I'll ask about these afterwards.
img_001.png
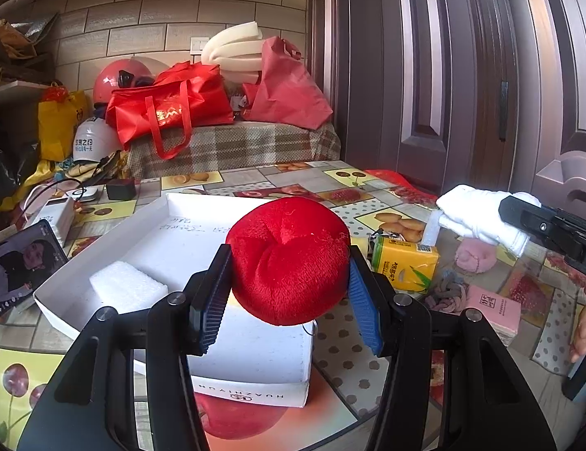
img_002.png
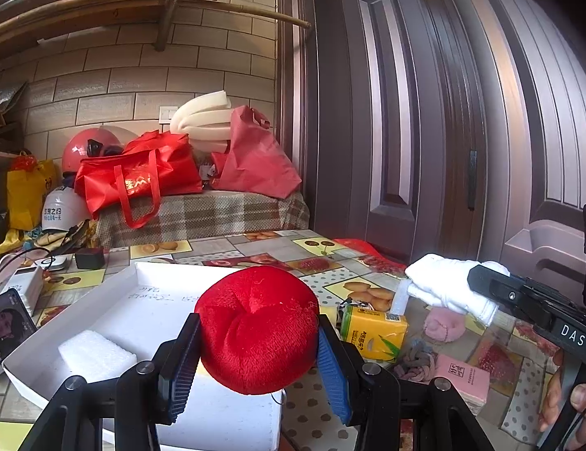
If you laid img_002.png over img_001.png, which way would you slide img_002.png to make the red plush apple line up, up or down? up
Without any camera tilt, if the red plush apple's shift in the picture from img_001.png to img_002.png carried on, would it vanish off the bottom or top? bottom
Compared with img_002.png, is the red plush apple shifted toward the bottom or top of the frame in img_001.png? top
